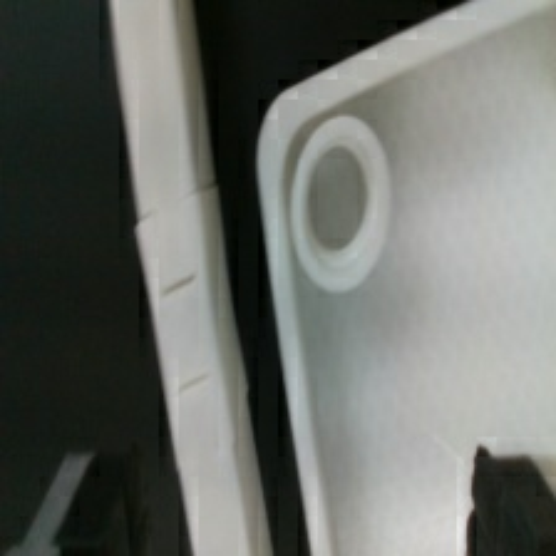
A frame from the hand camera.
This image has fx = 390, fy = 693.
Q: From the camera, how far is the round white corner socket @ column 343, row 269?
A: About 13.6cm
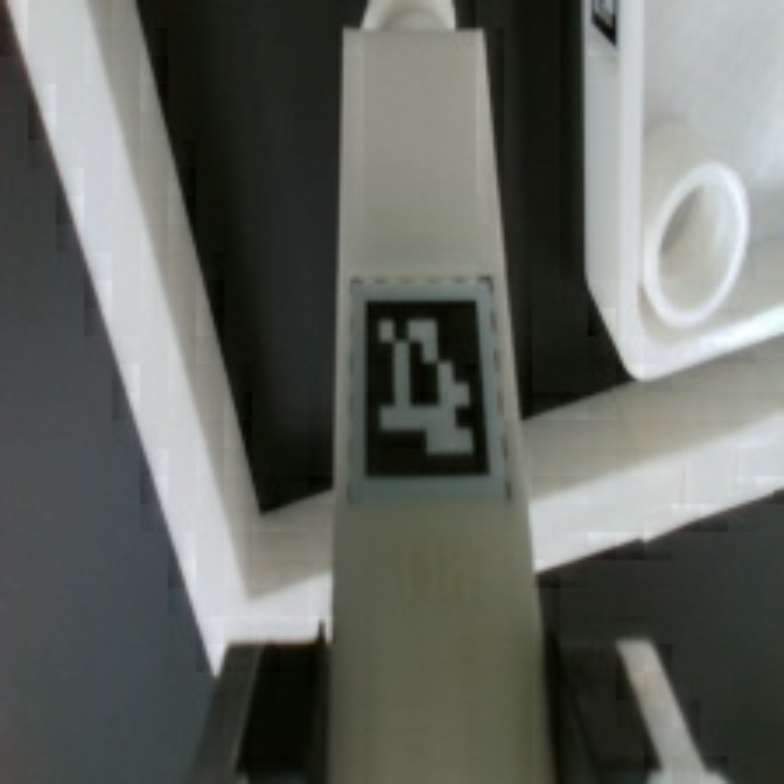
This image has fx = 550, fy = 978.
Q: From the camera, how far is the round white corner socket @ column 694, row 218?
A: About 19.9cm
